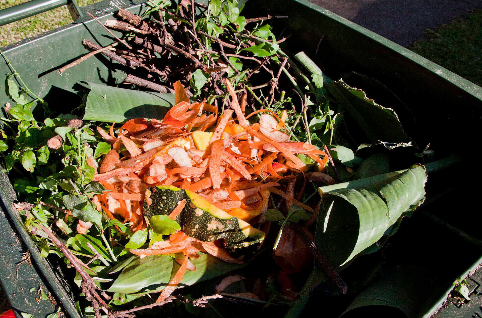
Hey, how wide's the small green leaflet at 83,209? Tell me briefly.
Around 0.027 m, I'd say.
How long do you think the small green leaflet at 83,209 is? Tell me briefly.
0.060 m or so.
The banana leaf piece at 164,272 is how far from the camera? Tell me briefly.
About 0.517 m.
